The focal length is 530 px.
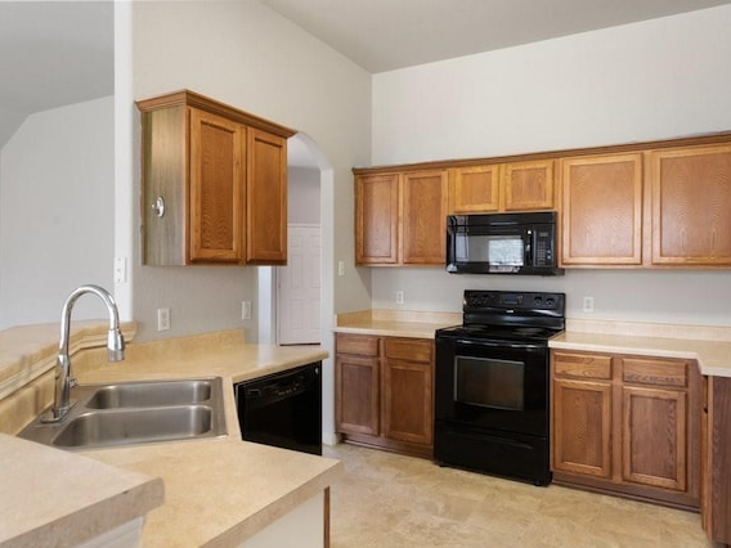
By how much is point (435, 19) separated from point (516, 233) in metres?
1.57

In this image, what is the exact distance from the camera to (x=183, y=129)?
8.29 ft

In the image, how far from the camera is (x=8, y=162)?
5933mm

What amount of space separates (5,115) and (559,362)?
5.89 metres

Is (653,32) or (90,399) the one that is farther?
(653,32)

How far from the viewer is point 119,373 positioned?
2.38 m

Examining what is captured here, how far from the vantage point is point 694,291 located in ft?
11.3

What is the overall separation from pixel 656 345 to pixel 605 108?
5.59 ft

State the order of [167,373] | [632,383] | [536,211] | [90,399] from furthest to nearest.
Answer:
[536,211], [632,383], [167,373], [90,399]

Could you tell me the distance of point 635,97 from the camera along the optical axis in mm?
3657

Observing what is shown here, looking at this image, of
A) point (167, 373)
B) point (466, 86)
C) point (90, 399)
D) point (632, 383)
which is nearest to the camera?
point (90, 399)

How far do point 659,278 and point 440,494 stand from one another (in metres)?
2.03

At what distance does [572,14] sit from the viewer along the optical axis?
3548mm

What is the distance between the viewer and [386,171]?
421 cm

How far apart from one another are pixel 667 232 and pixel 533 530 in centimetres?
192

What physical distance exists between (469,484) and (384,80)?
3312 mm

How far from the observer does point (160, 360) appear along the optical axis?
271 centimetres

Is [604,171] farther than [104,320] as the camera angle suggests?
Yes

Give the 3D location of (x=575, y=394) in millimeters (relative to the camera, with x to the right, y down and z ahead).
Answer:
(1277, 730, 3224)

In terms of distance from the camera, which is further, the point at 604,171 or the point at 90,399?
the point at 604,171

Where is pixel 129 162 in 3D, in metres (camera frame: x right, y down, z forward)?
(-1.18, -0.55, 2.66)

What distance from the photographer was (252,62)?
3.39m

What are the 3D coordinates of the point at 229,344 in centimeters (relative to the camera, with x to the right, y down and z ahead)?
(-81, 42, 319)
